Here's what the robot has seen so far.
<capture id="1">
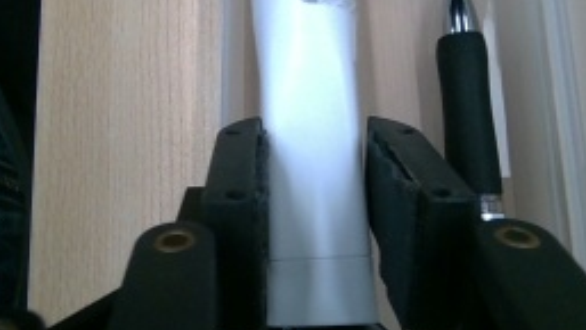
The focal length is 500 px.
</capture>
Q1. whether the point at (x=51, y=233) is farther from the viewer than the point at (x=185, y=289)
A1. Yes.

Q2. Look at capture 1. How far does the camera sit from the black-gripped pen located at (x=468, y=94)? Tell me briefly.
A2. 4.5 inches, roughly.

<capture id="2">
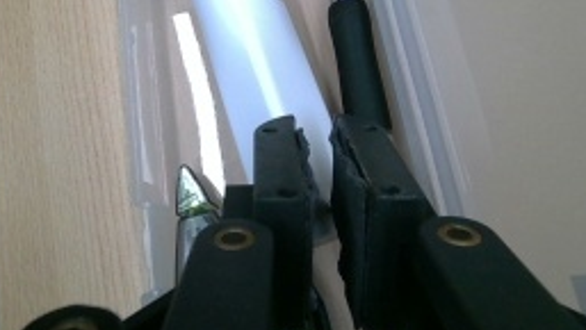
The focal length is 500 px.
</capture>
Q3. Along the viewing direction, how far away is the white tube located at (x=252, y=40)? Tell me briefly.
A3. It's roughly 4.5 inches from the lens.

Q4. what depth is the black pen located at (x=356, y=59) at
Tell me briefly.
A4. Depth: 5.4 inches.

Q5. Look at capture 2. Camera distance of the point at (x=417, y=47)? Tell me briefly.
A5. Roughly 5.5 inches from the viewpoint.

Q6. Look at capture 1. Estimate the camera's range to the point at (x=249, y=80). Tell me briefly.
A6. Depth: 5.0 inches.

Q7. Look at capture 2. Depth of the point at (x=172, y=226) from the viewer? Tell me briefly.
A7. 5.5 inches.

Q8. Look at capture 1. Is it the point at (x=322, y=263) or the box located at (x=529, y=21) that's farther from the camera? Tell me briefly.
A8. The box located at (x=529, y=21) is further away.

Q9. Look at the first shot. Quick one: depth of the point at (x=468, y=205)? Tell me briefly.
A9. It's roughly 2.9 inches from the lens.

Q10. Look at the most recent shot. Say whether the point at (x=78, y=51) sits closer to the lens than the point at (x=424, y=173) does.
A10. No.

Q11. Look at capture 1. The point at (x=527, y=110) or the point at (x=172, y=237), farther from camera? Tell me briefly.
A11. Probably the point at (x=527, y=110).

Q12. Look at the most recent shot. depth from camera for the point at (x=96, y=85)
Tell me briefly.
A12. The depth is 6.0 inches.

